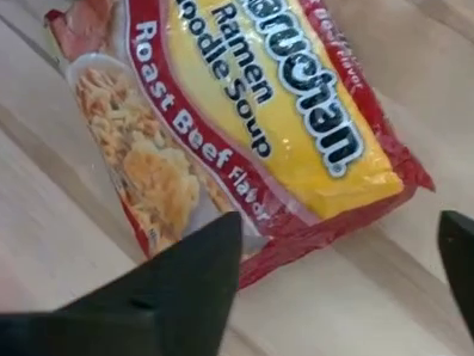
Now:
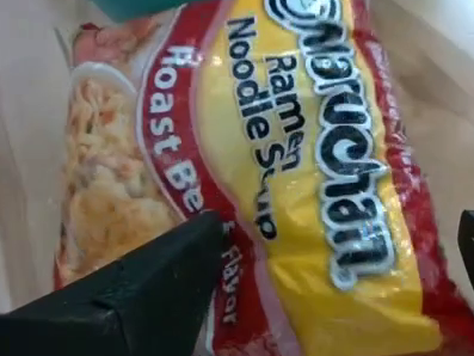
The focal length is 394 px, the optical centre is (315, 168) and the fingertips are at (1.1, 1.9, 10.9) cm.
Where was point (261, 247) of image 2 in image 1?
[259, 163]
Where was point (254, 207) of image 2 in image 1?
[247, 134]
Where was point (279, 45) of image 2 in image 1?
out of view
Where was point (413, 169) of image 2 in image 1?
[354, 68]
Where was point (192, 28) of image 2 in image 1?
[145, 1]
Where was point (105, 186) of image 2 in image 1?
[141, 145]
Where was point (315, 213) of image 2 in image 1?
[301, 126]
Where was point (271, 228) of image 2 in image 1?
[266, 148]
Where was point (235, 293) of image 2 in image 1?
[256, 200]
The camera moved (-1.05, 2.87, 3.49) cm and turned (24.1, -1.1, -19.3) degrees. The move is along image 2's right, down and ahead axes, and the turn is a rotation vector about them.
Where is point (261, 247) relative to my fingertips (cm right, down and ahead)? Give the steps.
Same point in image 1: (259, 163)
Lens distortion: small
Corrected for the turn = (259, 163) rotated by (-24.1, 1.1, 19.3) degrees = (238, 315)
Parallax in y = 315 − 247 = 68 px
Pixels from centre = 315 − 168 = 147 px
Depth = (focal length × move down − pixels from centre × move ahead) / parallax = (394 × 2.87 − 147 × 3.49) / 68 = (1130.78 − 513.03) / 68 = 617.75 / 68 = 9.1 cm
Right of the camera = (x − centre x) × depth / focal length = (261 − 315) × 9.1 / 394 = -1.2 cm
Down from the camera = (y − centre y) × depth / focal length = (247 − 168) × 9.1 / 394 = 1.8 cm
Offset = (right, down, depth) − fingertips = (-1.2, 1.8, 9.1) − (1.1, 1.9, 10.9) = (-2.3, -0.1, -1.8) cm
If I closed now, would that point be between the fingertips? maybe
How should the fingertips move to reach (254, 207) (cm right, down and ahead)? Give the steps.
Same point in image 1: (247, 134)
Lens distortion: small
Corrected for the turn = (247, 134) rotated by (-24.1, 1.1, 19.3) degrees = (239, 281)
Parallax in y = 281 − 207 = 74 px
Pixels from centre = 281 − 168 = 113 px
Depth = (focal length × move down − pixels from centre × move ahead) / parallax = (394 × 2.87 − 113 × 3.49) / 74 = (1130.78 − 394.37) / 74 = 736.41 / 74 = 10.0 cm
Right of the camera = (x − centre x) × depth / focal length = (254 − 315) × 10.0 / 394 = -1.5 cm
Down from the camera = (y − centre y) × depth / focal length = (207 − 168) × 10.0 / 394 = 1.0 cm
Offset = (right, down, depth) − fingertips = (-1.5, 1.0, 10.0) − (1.1, 1.9, 10.9) = (-2.6, -0.9, -0.9) cm
If I closed now, would that point be between the fingertips? maybe
